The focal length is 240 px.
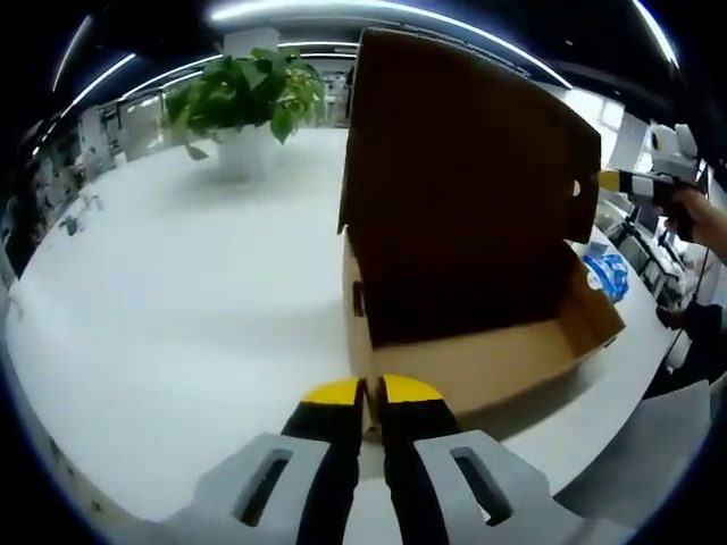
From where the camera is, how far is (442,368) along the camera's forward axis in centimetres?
18.6

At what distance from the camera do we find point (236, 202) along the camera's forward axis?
380 millimetres

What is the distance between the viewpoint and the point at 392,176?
0.578 feet

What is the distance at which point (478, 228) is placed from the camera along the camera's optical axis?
210 millimetres

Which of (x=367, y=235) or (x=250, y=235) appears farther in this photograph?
(x=250, y=235)

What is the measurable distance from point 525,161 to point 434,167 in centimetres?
10.0

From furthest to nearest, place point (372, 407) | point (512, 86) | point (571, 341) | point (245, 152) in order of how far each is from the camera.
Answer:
point (245, 152) > point (571, 341) > point (512, 86) > point (372, 407)

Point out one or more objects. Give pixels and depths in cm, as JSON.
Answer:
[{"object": "brown shoe box", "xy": [489, 358], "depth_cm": 19.3}]

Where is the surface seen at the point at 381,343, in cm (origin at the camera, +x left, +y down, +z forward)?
(-0.8, 6.4, 20.2)

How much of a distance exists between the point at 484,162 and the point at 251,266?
0.28 metres

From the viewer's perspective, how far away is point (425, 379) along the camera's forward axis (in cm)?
17.9

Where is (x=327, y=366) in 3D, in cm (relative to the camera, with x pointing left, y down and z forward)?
(4.0, 8.5, 19.9)

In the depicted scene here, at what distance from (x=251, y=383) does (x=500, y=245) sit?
0.27 meters

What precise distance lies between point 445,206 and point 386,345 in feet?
0.43

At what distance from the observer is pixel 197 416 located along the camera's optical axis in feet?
0.45

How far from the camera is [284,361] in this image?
194 mm

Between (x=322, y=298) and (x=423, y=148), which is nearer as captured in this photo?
(x=423, y=148)

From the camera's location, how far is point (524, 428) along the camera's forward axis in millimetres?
159
